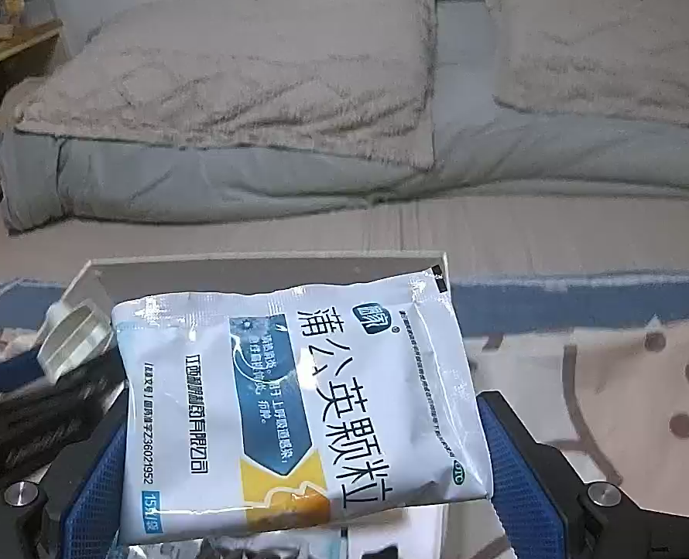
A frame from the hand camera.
- In this image, is point (557, 550) over 0.1 meters away from the camera?
1: Yes
2: No
- 2
- Can you tell how far point (557, 164) is from the camera?
1: 0.283 meters
2: 0.614 meters
3: 1.332 meters
4: 2.894 meters
- 2
- Pick the nearer of point (206, 223) and the patterned blanket at pixel (658, 435).
1: point (206, 223)
2: the patterned blanket at pixel (658, 435)
- 2
- Has point (671, 158) got more than 1.1 meters of space between it and the camera?
1: No
2: Yes
- 1
